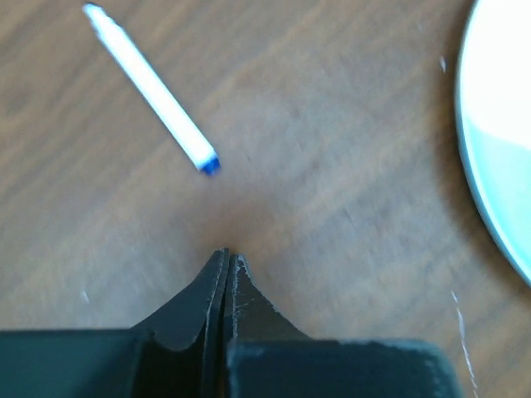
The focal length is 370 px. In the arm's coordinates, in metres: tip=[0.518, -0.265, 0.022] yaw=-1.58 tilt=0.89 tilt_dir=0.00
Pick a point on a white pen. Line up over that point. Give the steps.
White pen: at (113, 37)
Where the gripper would land: (230, 261)
Gap right in the picture ≈ -0.048 m
Gap up in the picture ≈ 0.093 m
Picture right, in the arm's axes = (cos(yaw), sin(yaw)) = (cos(-1.58), sin(-1.58)) = (-0.009, -1.000)
Picture up, in the arm's axes = (-sin(yaw), cos(yaw)) = (1.000, -0.009)
Move = gap right × picture right + gap up × picture up = -0.048 × (-0.009, -1.000) + 0.093 × (1.000, -0.009) = (0.093, 0.047) m
New position = tip + move = (0.518, -0.265) + (0.093, 0.047) = (0.611, -0.218) m
Distance to move = √(0.093² + 0.047²) = 0.104 m
Lined up already (within 0.02 m)? 0.104 ≥ 0.02, so no
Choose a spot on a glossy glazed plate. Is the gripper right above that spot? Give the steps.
Glossy glazed plate: at (501, 93)
Where the gripper would land: (230, 261)
Gap right in the picture ≈ 0.108 m
Gap up in the picture ≈ 0.067 m
Picture right, in the arm's axes = (cos(yaw), sin(yaw)) = (cos(-1.58), sin(-1.58)) = (-0.009, -1.000)
Picture up, in the arm's axes = (-sin(yaw), cos(yaw)) = (1.000, -0.009)
Move = gap right × picture right + gap up × picture up = 0.108 × (-0.009, -1.000) + 0.067 × (1.000, -0.009) = (0.066, -0.109) m
New position = tip + move = (0.518, -0.265) + (0.066, -0.109) = (0.584, -0.374) m
Distance to move = √(0.066² + (-0.109)²) = 0.127 m
Lined up (within 0.02 m)? 0.127 ≥ 0.02, so no
